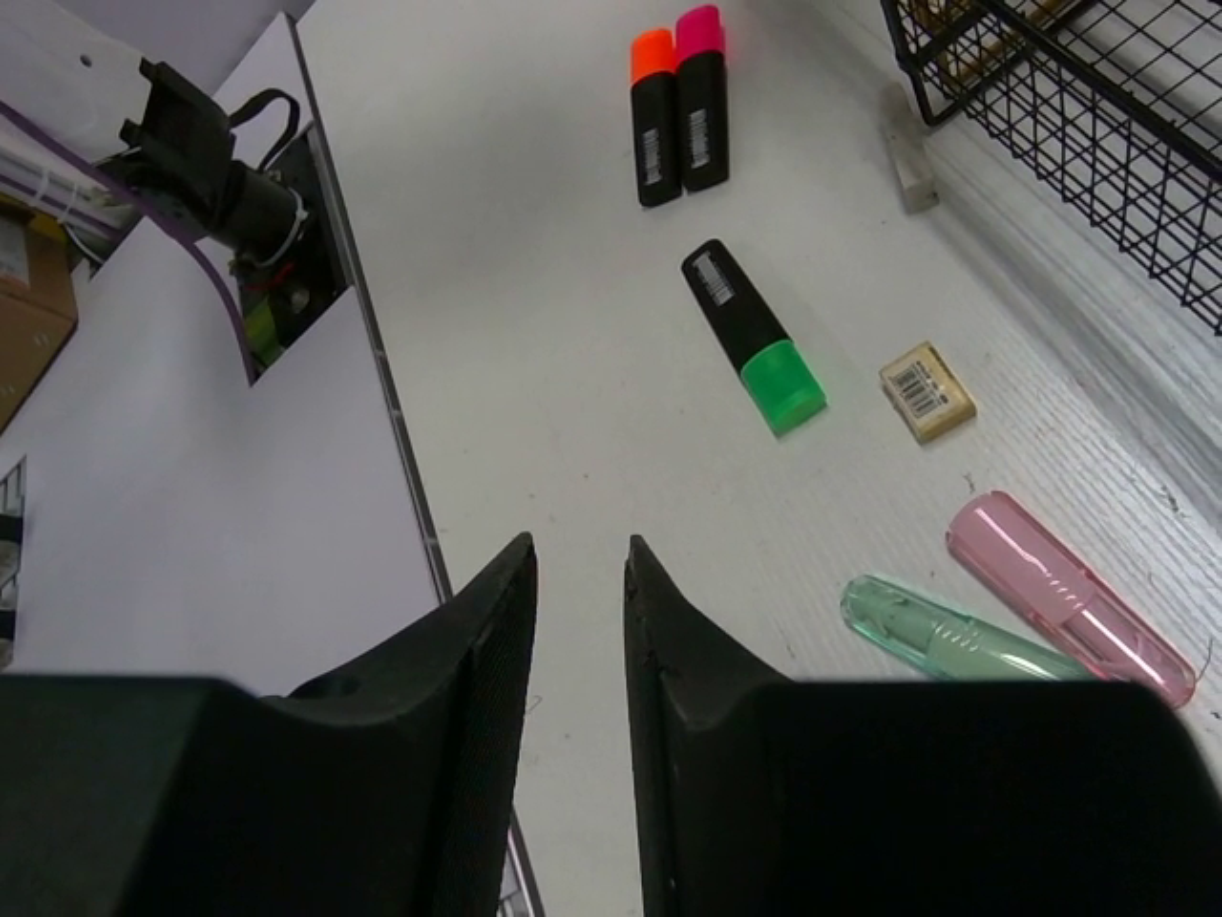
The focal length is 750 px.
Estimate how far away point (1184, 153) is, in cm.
16.6
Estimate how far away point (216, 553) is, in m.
0.550
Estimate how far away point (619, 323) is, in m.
0.393
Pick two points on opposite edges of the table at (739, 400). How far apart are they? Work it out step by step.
Physical span ≈ 36.7 cm
Opposite edges: (421, 471), (1176, 303)
Span in the image = √((1176 − 421)² + (471 − 303)²) = 773 px
